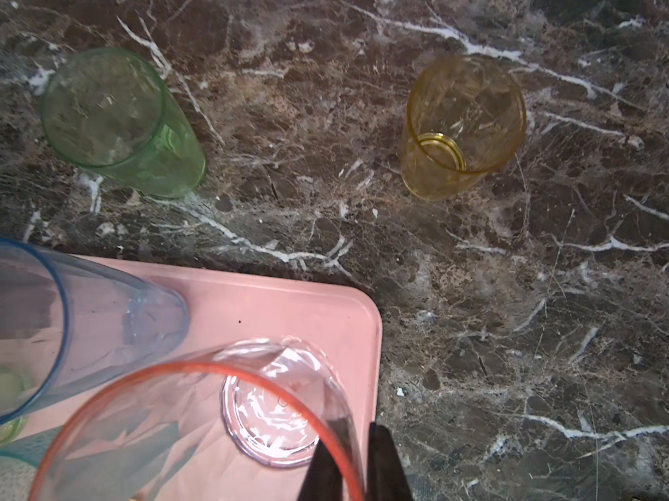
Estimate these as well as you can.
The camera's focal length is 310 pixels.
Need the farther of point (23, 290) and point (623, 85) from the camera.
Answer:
point (623, 85)
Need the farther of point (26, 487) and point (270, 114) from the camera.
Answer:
point (270, 114)
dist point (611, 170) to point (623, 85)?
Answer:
0.089 metres
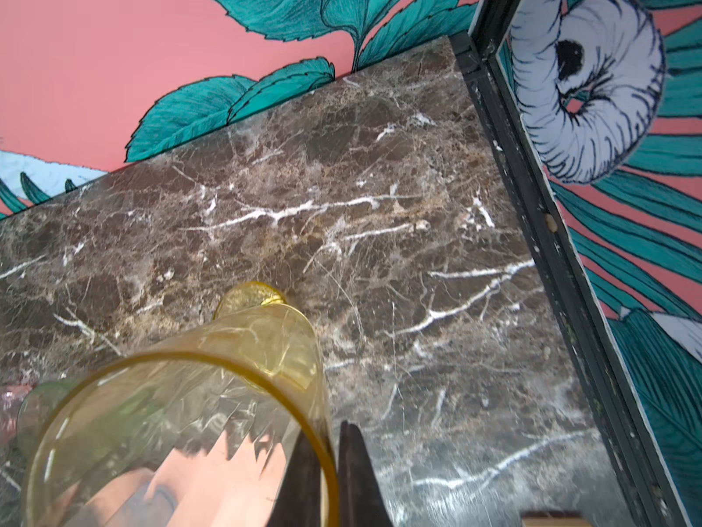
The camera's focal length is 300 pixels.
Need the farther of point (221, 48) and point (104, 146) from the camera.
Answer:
point (104, 146)
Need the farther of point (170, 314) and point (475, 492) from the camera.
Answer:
point (170, 314)
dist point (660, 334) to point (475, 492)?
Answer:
0.240 metres
